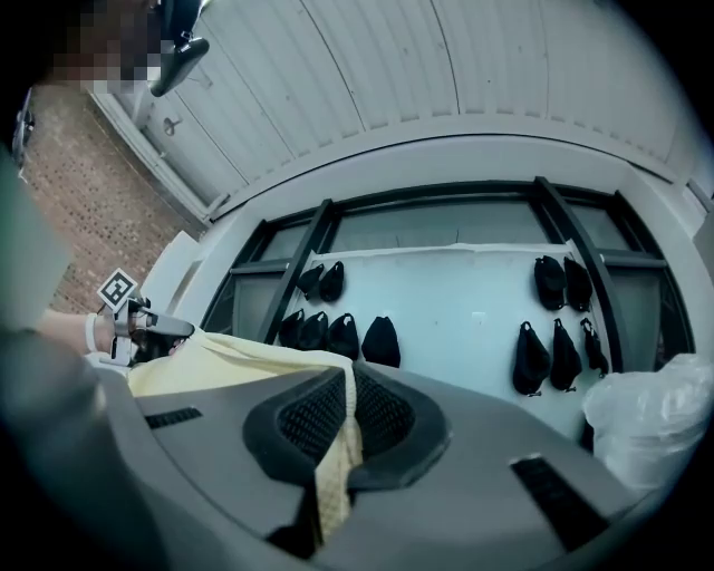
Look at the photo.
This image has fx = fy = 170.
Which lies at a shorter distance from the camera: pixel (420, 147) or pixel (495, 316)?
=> Pixel (495, 316)
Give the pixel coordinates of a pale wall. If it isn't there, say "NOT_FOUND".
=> (470, 300)
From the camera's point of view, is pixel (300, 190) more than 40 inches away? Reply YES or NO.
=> YES
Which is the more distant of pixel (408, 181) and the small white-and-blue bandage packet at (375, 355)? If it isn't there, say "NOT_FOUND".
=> NOT_FOUND
